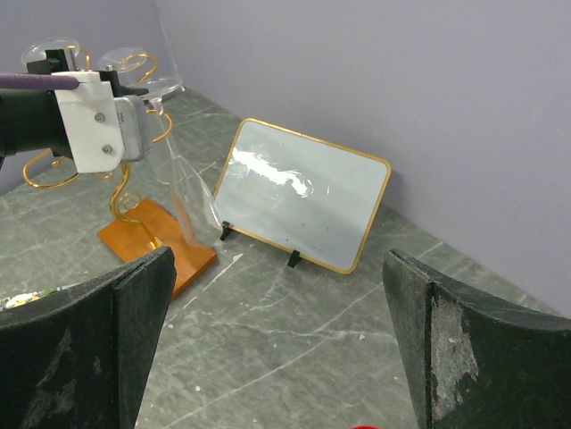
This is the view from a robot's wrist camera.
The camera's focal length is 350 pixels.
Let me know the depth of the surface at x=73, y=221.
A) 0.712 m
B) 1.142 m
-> A
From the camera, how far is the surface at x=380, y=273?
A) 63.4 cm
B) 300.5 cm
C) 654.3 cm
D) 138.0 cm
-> A
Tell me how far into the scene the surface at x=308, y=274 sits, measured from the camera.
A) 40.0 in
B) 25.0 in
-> B
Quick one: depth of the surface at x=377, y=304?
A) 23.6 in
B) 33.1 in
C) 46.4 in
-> A
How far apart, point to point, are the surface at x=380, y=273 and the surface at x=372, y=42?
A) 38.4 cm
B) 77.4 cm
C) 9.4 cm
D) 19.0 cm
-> A
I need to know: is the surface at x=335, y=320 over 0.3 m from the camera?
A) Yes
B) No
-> A
